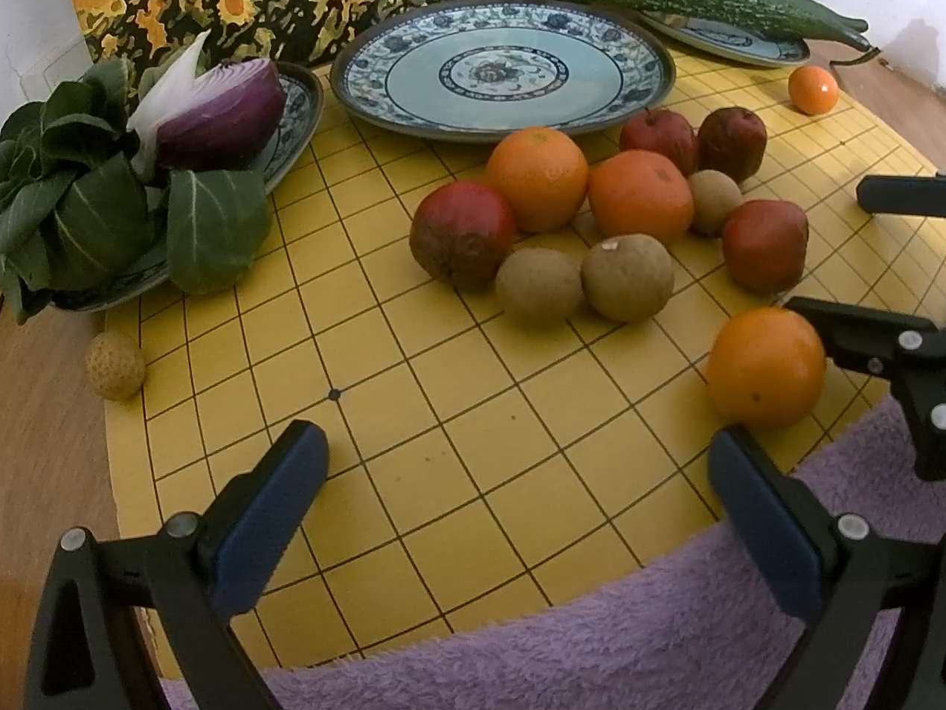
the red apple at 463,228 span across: 1.2 inches
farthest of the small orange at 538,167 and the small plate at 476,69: the small plate
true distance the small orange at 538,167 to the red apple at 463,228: 1.3 inches
